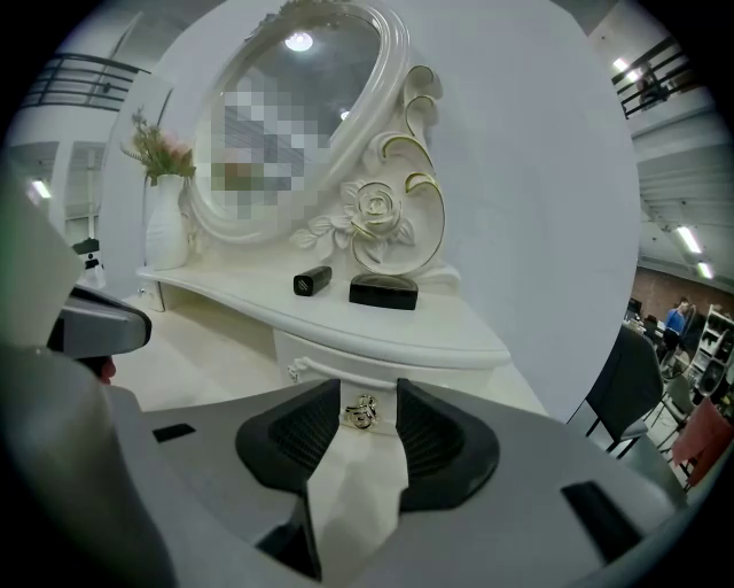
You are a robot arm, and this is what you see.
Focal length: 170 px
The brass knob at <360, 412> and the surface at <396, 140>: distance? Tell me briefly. About 284 mm.
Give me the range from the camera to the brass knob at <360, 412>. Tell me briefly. The depth is 120 mm.
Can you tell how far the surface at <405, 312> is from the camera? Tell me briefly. The surface at <405, 312> sits about 150 mm away.
